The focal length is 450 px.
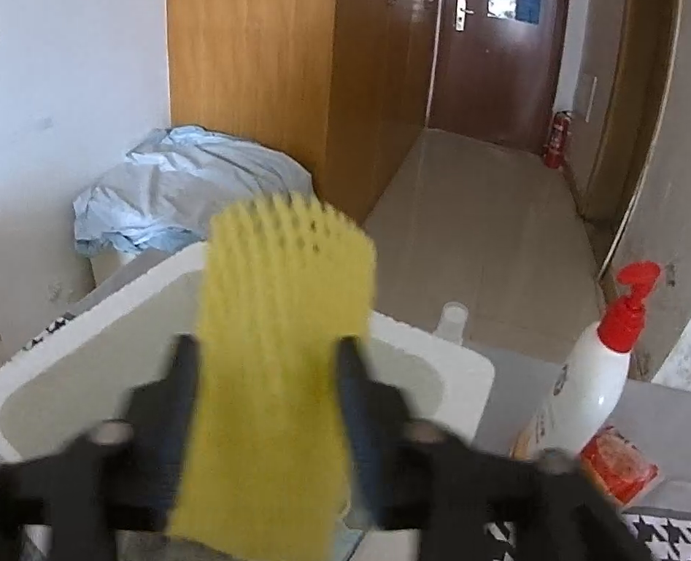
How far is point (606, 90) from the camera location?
2213mm

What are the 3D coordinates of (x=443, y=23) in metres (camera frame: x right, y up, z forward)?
(0.859, 1.989, 3.086)

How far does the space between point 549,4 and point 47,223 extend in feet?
11.71

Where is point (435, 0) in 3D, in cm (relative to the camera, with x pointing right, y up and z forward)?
(76.1, 204.5, 283.5)

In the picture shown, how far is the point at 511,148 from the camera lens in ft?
11.37

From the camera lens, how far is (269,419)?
0.12m

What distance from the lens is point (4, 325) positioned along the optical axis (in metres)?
0.97

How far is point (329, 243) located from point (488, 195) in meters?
2.66

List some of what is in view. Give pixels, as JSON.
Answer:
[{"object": "yellow foam net sleeve", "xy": [276, 379]}, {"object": "red packet", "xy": [619, 470]}]

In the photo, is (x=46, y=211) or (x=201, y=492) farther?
(x=46, y=211)

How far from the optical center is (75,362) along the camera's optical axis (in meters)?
0.17

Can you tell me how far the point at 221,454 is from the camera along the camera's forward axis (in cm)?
11.5

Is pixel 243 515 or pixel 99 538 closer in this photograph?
pixel 99 538

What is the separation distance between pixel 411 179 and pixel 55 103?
2.10 meters

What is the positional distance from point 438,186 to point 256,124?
5.030 feet

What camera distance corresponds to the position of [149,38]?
116.9cm

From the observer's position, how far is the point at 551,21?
2797 mm

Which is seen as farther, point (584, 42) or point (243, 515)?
point (584, 42)
